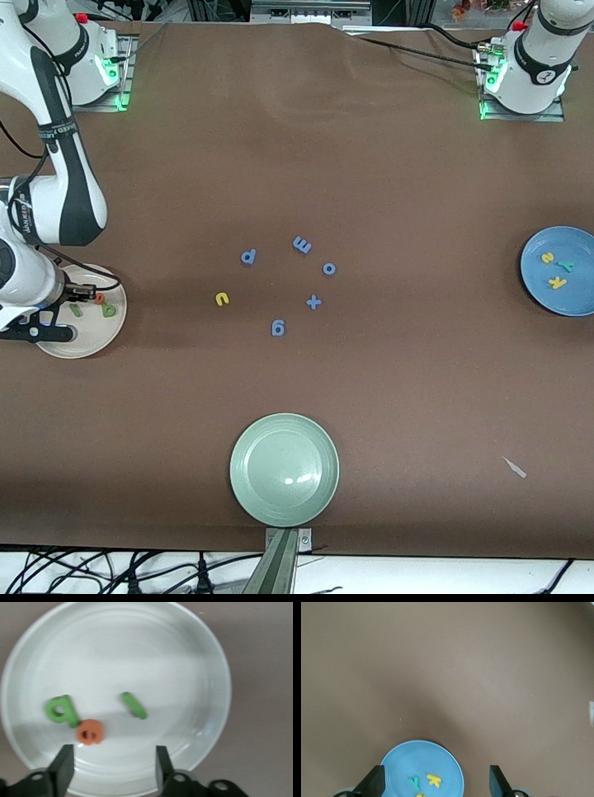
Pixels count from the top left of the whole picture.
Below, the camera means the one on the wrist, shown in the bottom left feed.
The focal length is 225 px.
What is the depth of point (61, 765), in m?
0.129
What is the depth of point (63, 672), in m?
0.201
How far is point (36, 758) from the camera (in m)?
0.207
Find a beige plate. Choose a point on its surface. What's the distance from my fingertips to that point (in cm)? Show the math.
Where the fingertips would meet: at (115, 757), depth ≈ 16.4 cm
Beige plate: at (117, 639), depth ≈ 19.8 cm
Forward = object depth − fingertip depth = 19.8 − 16.4 = 3.4 cm
Right of the fingertips ≈ -0.1 cm
Down from the fingertips ≈ -9.1 cm
Distance = √(forward² + right² + down²) = √(3.4² + (-0.1)² + (-9.1)²) = 9.7 cm
